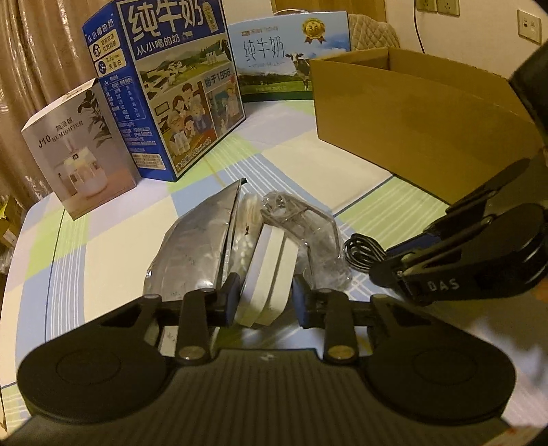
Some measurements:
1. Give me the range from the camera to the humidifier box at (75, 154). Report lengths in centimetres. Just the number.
29.5
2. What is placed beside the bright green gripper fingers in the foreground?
The gripper fingers in the foreground are black rather than bright green, and shiny silvery packets lie beside them.
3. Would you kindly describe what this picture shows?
The picture shows a black robotic gripper over a striped surface holding shiny silvery packets, with several printed boxes and a brown cardboard box behind them.
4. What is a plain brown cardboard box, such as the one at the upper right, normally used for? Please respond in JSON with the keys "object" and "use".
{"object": "cardboard box", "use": "storing, packing or transporting items"}
